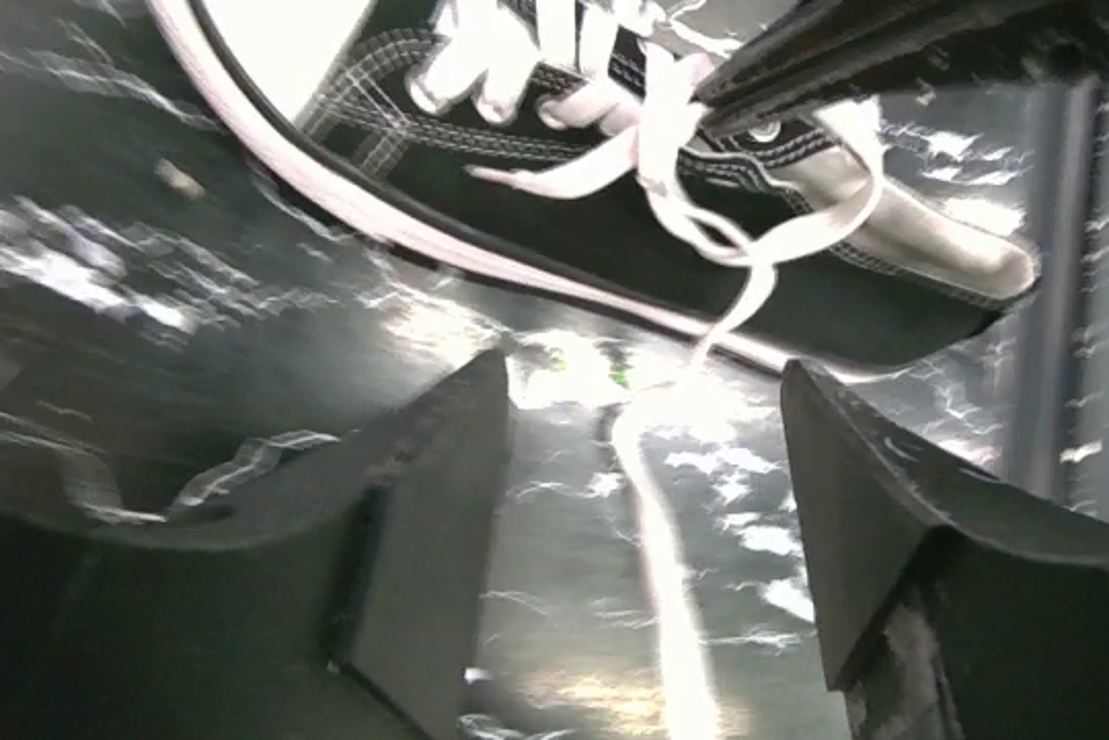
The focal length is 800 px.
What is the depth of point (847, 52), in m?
0.153
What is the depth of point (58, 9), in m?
0.213
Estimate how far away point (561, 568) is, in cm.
24.0
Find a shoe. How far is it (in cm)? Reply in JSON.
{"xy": [413, 72], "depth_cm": 20.2}
